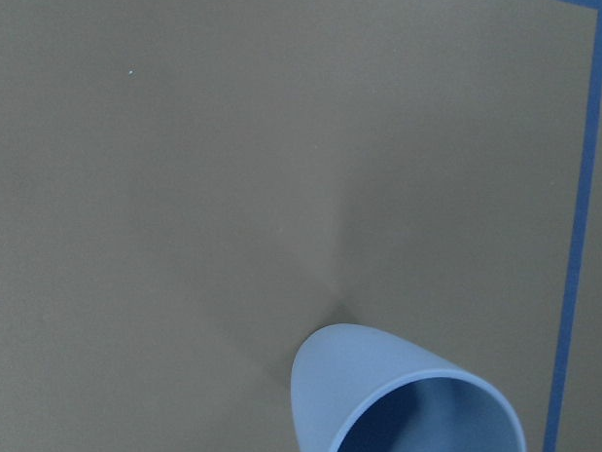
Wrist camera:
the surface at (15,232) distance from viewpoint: 22 cm
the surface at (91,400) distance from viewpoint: 23 cm
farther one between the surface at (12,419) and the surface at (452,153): the surface at (452,153)
